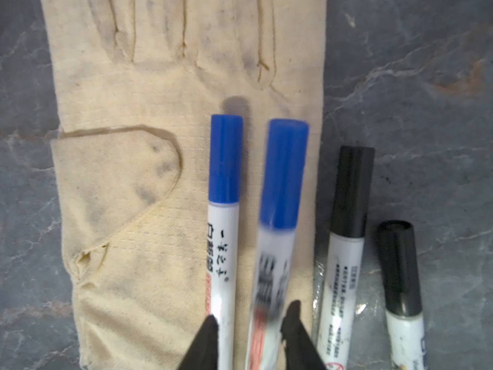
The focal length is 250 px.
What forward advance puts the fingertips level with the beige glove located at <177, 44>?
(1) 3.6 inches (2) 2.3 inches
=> 2
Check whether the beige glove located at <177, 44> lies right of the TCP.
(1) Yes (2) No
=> 2
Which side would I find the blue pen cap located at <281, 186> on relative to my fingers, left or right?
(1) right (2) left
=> 1
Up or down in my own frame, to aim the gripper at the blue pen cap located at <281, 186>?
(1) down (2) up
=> 2
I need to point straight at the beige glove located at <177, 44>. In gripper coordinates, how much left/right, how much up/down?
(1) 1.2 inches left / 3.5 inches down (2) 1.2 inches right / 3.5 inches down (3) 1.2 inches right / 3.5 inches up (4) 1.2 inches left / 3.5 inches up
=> 4
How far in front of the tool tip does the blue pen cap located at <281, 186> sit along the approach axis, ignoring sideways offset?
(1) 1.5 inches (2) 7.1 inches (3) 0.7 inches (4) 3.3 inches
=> 3
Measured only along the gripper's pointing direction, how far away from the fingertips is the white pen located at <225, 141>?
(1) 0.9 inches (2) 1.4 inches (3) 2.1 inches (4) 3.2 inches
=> 2
